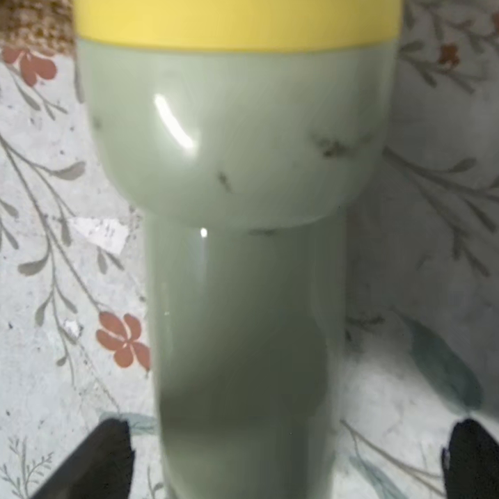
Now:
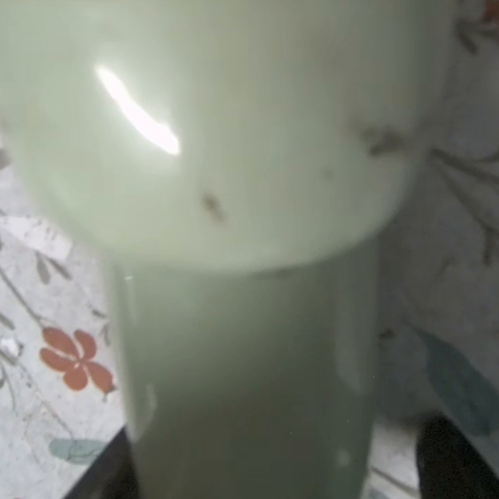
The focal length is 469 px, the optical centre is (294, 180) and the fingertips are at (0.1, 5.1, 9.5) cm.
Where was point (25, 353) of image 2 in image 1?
[84, 334]
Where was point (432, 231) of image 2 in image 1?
[410, 230]
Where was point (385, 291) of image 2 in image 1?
[374, 281]
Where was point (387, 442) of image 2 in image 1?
[380, 419]
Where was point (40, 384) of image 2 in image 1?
[95, 362]
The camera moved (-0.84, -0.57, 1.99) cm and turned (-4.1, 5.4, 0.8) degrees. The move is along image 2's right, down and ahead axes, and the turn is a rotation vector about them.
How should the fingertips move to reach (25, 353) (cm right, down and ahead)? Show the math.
Same point in image 1: (84, 334)
Lens distortion: small
Corrected for the turn = (84, 334) rotated by (4.1, -5.4, -0.8) degrees = (36, 307)
Shift in y = 307 - 353 = -46 px
Pixels from centre = 307 - 180 = 127 px
Depth = (focal length × move down - pixels from centre × move ahead) / shift = (469 × (-0.57) - 127 × 1.99) / (-46) = (-267.33 - 252.73) / (-46) = -520.06 / (-46) = 11.3 cm
Right of the camera ≈ -6.5 cm
Down from the camera ≈ 3.9 cm
From the fingertips = (right, down, depth) - fingertips = (-6.5, 3.9, 11.3) - (0.1, 5.1, 9.5) = (-6.6, -1.2, 1.8) cm
Is that point where the fingertips would close? no
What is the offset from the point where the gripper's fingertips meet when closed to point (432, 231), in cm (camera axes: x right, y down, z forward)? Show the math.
Same point in image 1: (410, 230)
Lens distortion: small
Corrected for the turn = (410, 230) rotated by (4.1, -5.4, -0.8) degrees = (364, 194)
Shift in x = 364 - 432 = -68 px
Pixels from centre = 364 - 294 = 70 px
Depth = (focal length × move right - pixels from centre × move ahead) / shift = (469 × (-0.84) - 70 × 1.99) / (-68) = (-393.96 - 139.3) / (-68) = -533.26 / (-68) = 7.8 cm
Right of the camera = (x - centre x) × depth / focal length = (432 - 294) × 7.8 / 469 = 2.3 cm
Down from the camera = (y - centre y) × depth / focal length = (231 - 180) × 7.8 / 469 = 0.8 cm
From the fingertips = (right, down, depth) - fingertips = (2.3, 0.8, 7.8) - (0.1, 5.1, 9.5) = (2.2, -4.3, -1.7) cm
Is that point where the fingertips would close? no
